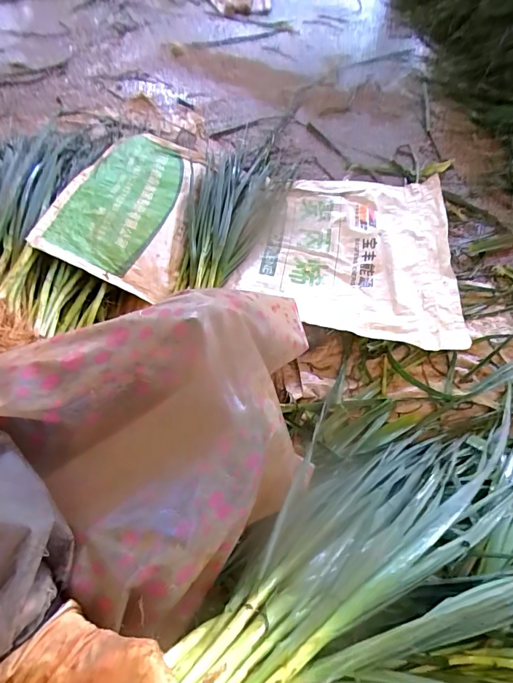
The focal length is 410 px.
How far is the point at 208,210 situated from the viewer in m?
0.964

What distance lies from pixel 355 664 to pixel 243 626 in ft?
0.312

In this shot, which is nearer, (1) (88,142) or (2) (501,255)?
(2) (501,255)

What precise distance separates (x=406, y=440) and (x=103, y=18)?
2295 millimetres

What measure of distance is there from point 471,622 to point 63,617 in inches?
15.60

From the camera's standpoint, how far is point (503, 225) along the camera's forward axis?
1.068 metres

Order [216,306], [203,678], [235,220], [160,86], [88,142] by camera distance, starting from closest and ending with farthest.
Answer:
1. [203,678]
2. [216,306]
3. [235,220]
4. [88,142]
5. [160,86]

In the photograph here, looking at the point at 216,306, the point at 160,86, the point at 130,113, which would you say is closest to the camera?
the point at 216,306

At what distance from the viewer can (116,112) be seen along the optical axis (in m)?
1.342

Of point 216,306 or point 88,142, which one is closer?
point 216,306

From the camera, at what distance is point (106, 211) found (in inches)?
34.34

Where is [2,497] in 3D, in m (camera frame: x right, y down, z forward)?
(-0.182, 0.112, 0.292)

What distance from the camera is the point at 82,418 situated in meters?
0.350

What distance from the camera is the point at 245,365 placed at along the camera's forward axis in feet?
1.237

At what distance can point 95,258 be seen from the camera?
813 millimetres

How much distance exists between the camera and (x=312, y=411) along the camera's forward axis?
0.745 m

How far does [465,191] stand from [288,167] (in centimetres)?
50.4

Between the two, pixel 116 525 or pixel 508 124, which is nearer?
pixel 116 525

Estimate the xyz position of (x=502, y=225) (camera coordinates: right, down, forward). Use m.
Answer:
(0.646, -0.306, 1.069)

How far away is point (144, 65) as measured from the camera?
161.3 cm

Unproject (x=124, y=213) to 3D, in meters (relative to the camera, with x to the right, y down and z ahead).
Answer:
(-0.289, -0.281, 0.894)

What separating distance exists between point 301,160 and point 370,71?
791 millimetres

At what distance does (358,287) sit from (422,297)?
0.137 meters
